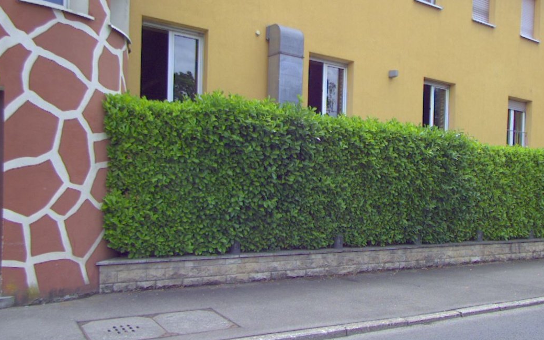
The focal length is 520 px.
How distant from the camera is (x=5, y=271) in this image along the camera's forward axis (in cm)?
600

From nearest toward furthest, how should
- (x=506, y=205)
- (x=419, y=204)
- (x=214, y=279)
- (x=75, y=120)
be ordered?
(x=75, y=120), (x=214, y=279), (x=419, y=204), (x=506, y=205)

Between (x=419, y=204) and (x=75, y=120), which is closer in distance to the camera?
(x=75, y=120)

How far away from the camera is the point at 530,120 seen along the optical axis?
16.8 metres

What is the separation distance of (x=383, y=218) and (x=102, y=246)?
5063 millimetres

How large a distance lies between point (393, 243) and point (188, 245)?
160 inches

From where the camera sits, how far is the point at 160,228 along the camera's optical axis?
24.0 feet

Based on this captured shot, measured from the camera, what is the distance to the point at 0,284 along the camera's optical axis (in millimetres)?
5939

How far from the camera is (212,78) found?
407 inches

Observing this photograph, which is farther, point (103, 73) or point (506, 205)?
point (506, 205)

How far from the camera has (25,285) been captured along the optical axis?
6.08 meters

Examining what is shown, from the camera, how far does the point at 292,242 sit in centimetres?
869

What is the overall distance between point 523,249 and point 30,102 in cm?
1074

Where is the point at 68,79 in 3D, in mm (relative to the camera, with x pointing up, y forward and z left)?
(1072, 6494, 2520)

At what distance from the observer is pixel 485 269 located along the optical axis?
9.73 metres

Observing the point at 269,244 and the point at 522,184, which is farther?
the point at 522,184

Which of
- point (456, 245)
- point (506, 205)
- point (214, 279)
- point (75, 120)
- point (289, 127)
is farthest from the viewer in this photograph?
point (506, 205)

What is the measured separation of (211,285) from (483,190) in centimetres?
676

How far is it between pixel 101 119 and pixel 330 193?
392cm

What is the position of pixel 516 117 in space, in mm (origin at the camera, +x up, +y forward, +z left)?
(1659, 16991, -8072)

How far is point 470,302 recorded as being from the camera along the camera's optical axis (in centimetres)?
727

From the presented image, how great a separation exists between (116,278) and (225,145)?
2387mm

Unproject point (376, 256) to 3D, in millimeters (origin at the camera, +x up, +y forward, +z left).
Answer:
(-1533, 9398, -1925)
